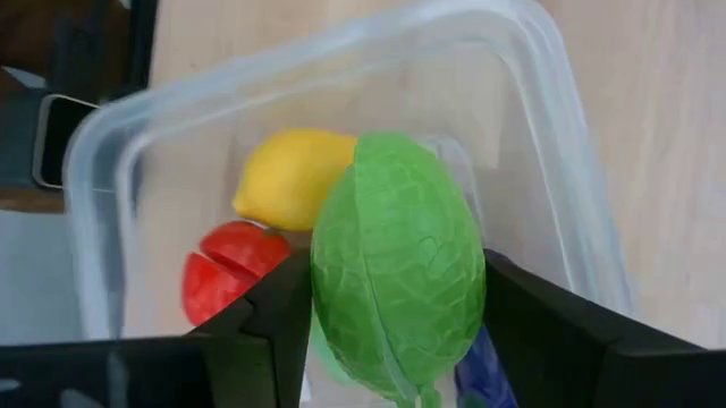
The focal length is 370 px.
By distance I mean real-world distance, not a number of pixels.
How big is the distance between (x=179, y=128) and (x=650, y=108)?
0.230 m

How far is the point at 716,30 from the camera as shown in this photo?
0.484 feet

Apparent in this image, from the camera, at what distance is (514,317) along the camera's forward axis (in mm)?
85

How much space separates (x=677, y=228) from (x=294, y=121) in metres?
0.177

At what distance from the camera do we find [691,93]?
14.9cm

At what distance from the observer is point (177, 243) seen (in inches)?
8.03

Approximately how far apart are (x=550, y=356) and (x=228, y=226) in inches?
4.70

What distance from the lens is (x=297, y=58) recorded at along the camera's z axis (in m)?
0.121

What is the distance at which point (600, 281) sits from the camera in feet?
0.508

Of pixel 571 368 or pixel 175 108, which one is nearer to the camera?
pixel 571 368

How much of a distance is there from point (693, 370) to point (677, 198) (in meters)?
0.138

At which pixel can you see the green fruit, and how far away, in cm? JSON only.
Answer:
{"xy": [396, 263], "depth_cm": 8.8}

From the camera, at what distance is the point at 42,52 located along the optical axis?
171mm

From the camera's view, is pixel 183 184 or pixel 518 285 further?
pixel 183 184

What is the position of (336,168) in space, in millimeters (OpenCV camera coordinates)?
(-9, -15, 142)

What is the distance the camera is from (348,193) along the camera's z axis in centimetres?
9.5

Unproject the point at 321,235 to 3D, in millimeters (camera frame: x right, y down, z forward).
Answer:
(-10, 7, 96)

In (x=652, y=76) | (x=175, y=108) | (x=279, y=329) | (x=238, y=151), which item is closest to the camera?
(x=279, y=329)
